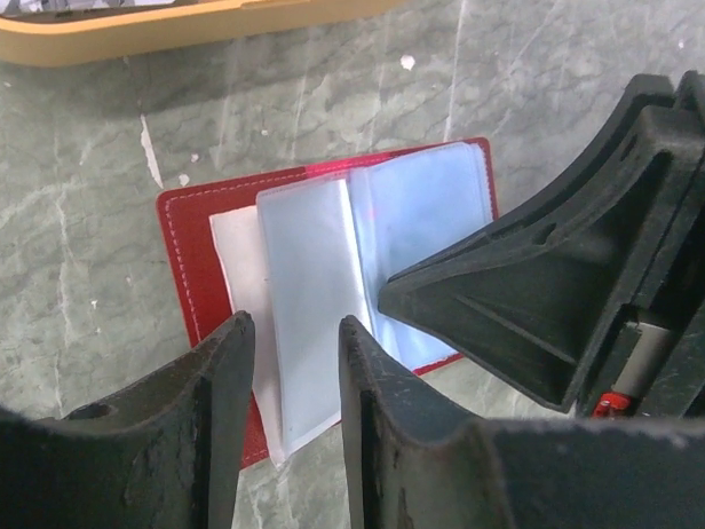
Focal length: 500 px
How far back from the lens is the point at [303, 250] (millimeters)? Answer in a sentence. Looking through the camera, the point at [303, 250] is about 196 millimetres away.
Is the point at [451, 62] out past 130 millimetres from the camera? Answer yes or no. Yes
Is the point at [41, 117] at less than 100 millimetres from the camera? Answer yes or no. No
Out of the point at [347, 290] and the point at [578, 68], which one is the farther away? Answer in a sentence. Of the pair the point at [347, 290] and the point at [578, 68], the one farther out is the point at [578, 68].
